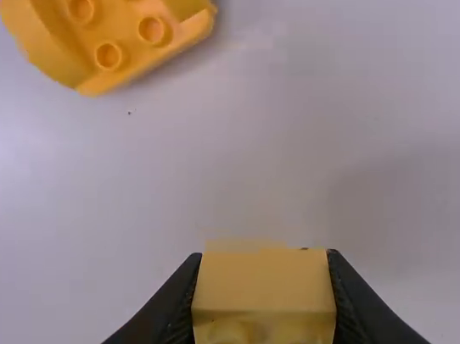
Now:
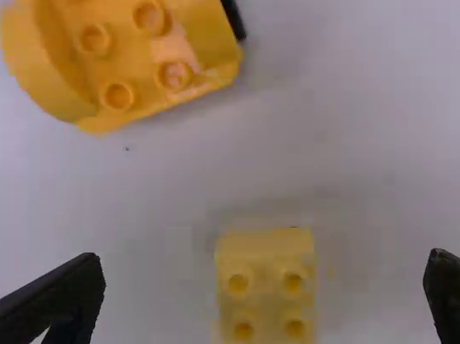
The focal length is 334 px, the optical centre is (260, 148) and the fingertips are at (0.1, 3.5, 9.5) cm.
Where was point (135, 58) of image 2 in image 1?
[119, 20]
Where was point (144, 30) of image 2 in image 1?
out of view
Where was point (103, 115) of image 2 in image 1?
[98, 76]
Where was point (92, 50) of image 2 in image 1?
[80, 18]
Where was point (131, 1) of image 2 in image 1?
out of view
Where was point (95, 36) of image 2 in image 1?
[82, 5]
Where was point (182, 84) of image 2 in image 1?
[163, 39]
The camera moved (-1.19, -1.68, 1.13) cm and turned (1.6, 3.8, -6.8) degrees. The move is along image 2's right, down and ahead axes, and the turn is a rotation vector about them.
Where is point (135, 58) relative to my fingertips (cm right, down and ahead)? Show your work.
Match in image 1: (119, 20)
Lens distortion: small
Corrected for the turn = (119, 20) rotated by (-1.6, -3.8, 6.8) degrees = (110, 10)
Disparity in y = 10 - 58 = -48 px
Pixels from centre = 10 - 148 = -138 px
Depth = (focal length × move down - pixels from centre × move ahead) / disparity = (334 × (-1.68) - (-138) × 1.13) / (-48) = (-561.12 - (-155.94)) / (-48) = -405.18 / (-48) = 8.4 cm
Right of the camera = (x - centre x) × depth / focal length = (135 - 260) × 8.4 / 334 = -3.1 cm
Down from the camera = (y - centre y) × depth / focal length = (58 - 148) × 8.4 / 334 = -2.3 cm
From the fingertips = (right, down, depth) - fingertips = (-3.1, -2.3, 8.4) - (0.1, 3.5, 9.5) = (-3.2, -5.8, -1.1) cm
If I closed now, would that point be between the fingertips? no
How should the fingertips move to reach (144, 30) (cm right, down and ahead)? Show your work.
Match in image 1: out of view, so can't triangulate
Depth by eye ≈ 8.9 cm
Right of the camera = (x - centre x) × depth / focal length = (144 - 260) × 8.9 / 334 = -3.1 cm
Down from the camera = (y - centre y) × depth / focal length = (30 - 148) × 8.9 / 334 = -3.1 cm
From the fingertips = (right, down, depth) - fingertips = (-3.1, -3.1, 8.9) - (0.1, 3.5, 9.5) = (-3.2, -6.6, -0.6) cm
If I closed now, would that point be between the fingertips? no
